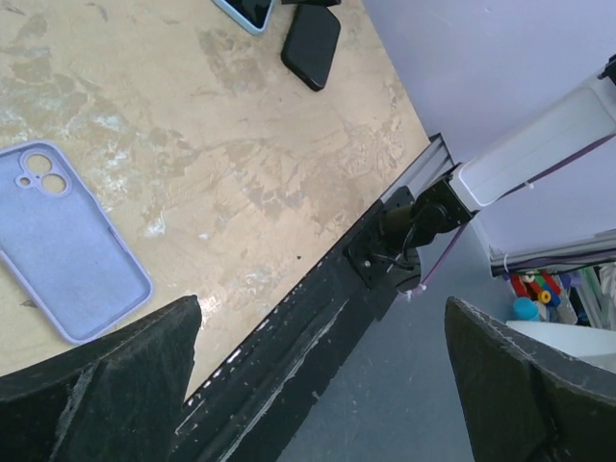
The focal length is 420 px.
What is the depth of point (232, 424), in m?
0.39
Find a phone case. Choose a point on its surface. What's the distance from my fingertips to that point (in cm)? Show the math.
Where the fingertips would meet: pixel (321, 302), depth ≈ 14.8 cm
Phone case: pixel (47, 230), depth ≈ 31.2 cm
Ahead = object depth − fingertip depth = 31.2 − 14.8 = 16.4 cm
Right of the fingertips ≈ -21.8 cm
Down from the fingertips ≈ -2.7 cm
Total distance = √(ahead² + right² + down²) = √(16.4² + (-21.8)² + (-2.7)²) = 27.4 cm
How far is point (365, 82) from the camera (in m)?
0.68
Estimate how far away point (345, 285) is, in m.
0.54
